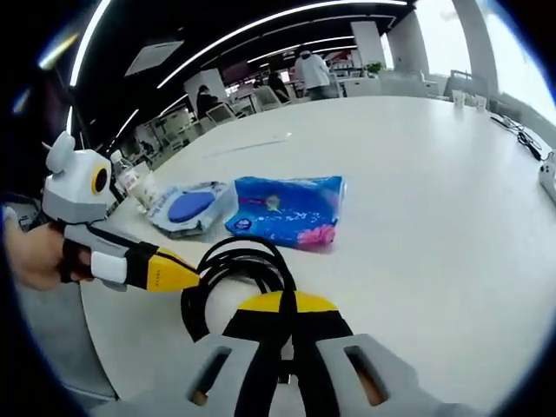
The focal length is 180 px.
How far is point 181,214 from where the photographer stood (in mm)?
260

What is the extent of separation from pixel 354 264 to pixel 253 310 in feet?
0.30

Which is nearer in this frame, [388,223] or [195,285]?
[195,285]

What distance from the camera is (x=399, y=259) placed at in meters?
0.13

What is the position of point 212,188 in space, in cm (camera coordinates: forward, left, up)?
(31.3, 13.5, 4.3)

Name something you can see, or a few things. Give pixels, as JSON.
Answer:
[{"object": "cable", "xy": [234, 269]}, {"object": "white tabletop", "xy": [451, 174]}]

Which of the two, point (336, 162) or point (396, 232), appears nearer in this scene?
point (396, 232)

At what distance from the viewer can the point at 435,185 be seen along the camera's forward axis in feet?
0.56

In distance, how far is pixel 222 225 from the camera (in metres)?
0.23

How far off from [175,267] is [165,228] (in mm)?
154

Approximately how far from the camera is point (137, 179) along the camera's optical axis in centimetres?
33.2

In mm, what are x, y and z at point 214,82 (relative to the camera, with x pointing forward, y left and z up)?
(4672, 2420, 4321)

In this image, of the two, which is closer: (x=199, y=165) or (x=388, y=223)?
(x=388, y=223)

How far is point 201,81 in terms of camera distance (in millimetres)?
4443

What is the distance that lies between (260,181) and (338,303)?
0.505ft

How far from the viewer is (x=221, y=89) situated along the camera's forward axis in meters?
4.86

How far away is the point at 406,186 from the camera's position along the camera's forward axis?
0.618ft

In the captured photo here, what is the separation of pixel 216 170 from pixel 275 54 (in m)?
3.46
